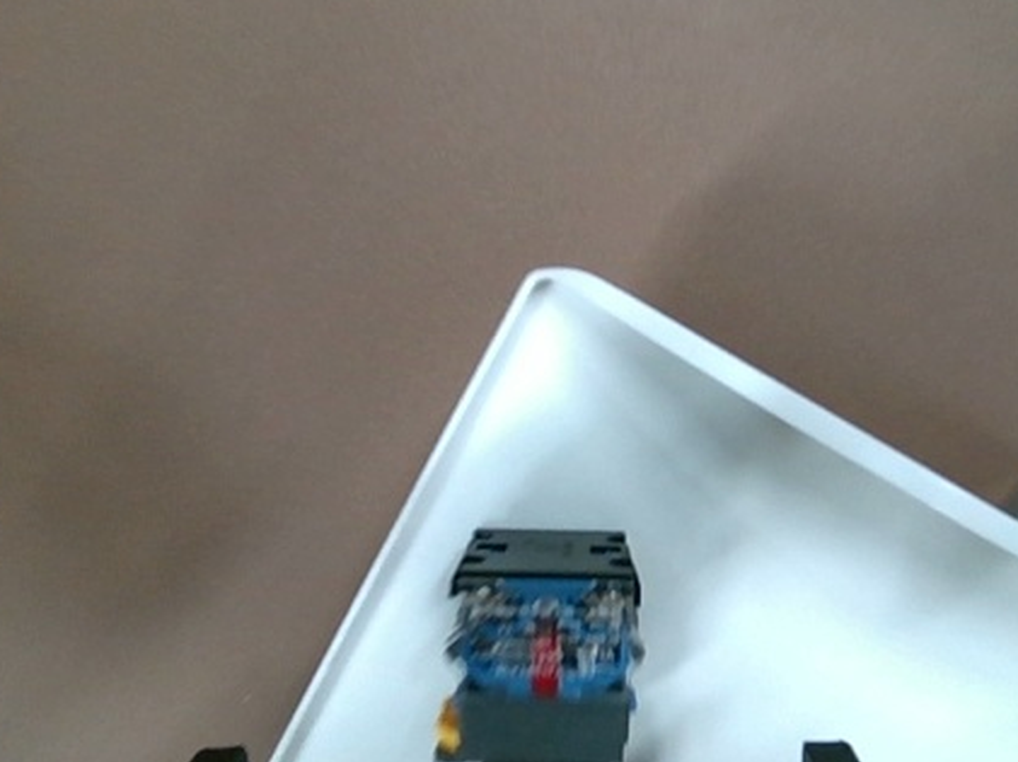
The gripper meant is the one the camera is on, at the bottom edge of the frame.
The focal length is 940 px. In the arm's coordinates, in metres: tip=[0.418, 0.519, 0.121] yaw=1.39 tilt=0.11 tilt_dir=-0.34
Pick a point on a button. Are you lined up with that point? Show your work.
Button: at (540, 741)
Spot straight below the gripper: (534, 696)
Gap right in the image: about 0.001 m
Gap up in the image: about -0.010 m
Image right, in the arm's axes = (cos(yaw), sin(yaw)) = (cos(1.39), sin(1.39)) = (0.180, 0.984)
Image up, in the arm's axes = (-sin(yaw), cos(yaw)) = (-0.984, 0.180)
Move = gap right * image right + gap up * image up = 0.001 * (0.180, 0.984) + (-0.010) * (-0.984, 0.180) = (0.010, -0.001) m
Goal = tip + move = (0.418, 0.519) + (0.010, -0.001) = (0.428, 0.518) m
Distance to move = sqrt(0.010^2 + (-0.001)^2) = 0.010 m
Lined up (within 0.02 m)? 0.010 < 0.02, so yes
